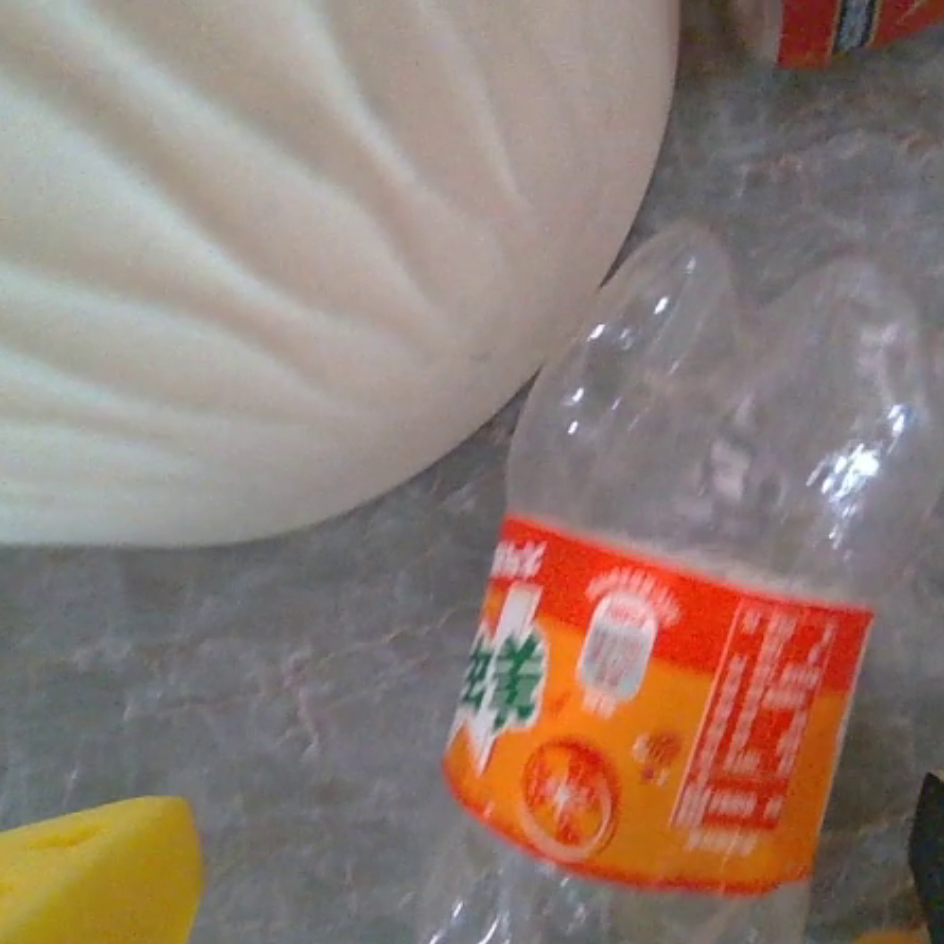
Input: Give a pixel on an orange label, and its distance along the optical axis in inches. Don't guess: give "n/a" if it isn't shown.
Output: <662, 720>, 4.1 inches
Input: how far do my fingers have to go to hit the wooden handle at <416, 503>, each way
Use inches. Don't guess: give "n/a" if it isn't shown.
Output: n/a
